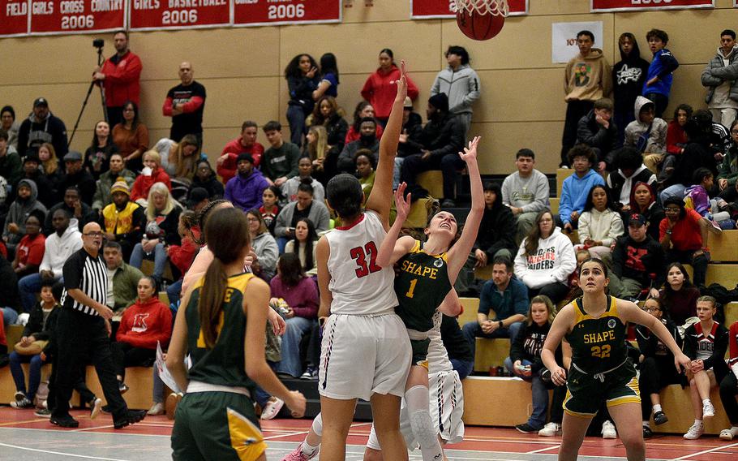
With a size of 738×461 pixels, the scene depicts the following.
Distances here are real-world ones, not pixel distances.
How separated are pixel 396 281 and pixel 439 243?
0.44 meters

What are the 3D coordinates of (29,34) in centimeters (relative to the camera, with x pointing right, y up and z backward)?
(-627, 362, -1802)

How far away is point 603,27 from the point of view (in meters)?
15.1

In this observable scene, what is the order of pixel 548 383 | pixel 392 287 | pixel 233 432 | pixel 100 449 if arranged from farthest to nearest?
pixel 548 383 → pixel 100 449 → pixel 392 287 → pixel 233 432

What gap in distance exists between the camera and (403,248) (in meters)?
5.40

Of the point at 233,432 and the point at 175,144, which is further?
the point at 175,144

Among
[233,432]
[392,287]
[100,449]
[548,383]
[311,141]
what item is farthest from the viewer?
[311,141]

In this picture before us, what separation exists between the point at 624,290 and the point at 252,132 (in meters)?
6.65

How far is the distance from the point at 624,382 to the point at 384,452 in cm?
188

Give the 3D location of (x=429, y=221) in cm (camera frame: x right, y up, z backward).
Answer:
(39, 5, -629)

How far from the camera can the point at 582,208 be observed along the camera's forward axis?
12.3 metres

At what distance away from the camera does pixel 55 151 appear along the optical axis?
52.9 ft

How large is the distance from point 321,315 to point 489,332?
5.33 metres

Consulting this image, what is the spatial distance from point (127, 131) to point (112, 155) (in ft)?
3.28

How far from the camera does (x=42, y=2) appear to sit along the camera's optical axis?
1789 centimetres

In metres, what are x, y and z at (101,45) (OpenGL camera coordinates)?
(-4.54, 3.14, -16.58)

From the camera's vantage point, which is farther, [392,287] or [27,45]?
[27,45]

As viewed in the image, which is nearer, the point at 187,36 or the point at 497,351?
the point at 497,351

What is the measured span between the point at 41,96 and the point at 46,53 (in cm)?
80

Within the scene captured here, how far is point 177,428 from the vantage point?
156 inches

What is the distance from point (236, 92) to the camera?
17109mm

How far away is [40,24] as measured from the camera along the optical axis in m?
17.9

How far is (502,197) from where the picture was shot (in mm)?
12969
